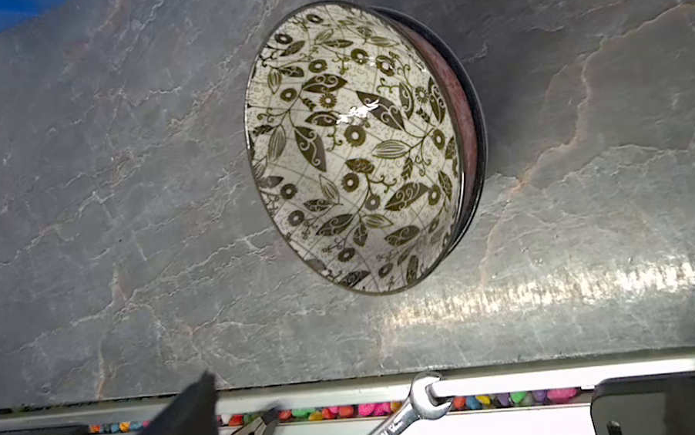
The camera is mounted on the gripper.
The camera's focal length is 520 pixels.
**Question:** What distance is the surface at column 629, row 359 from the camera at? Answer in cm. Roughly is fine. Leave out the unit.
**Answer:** 25

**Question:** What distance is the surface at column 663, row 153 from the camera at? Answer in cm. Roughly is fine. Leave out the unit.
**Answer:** 22

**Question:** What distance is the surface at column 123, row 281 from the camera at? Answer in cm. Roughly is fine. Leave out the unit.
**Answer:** 44

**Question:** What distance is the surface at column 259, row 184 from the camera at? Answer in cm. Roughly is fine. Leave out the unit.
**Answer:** 26

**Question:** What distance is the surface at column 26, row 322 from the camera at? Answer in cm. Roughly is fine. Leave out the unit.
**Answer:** 52

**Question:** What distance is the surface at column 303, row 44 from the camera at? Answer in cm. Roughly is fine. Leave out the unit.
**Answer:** 23

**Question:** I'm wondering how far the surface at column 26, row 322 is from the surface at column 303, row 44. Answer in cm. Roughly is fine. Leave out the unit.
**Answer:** 40

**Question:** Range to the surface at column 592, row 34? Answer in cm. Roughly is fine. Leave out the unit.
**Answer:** 22

